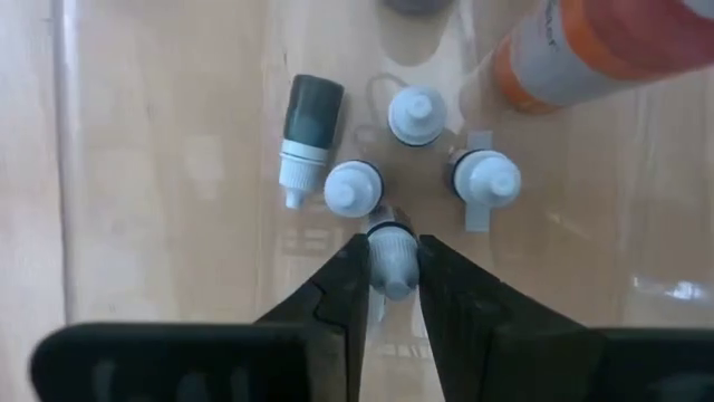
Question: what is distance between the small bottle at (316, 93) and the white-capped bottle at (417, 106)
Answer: Just about 4.1 centimetres.

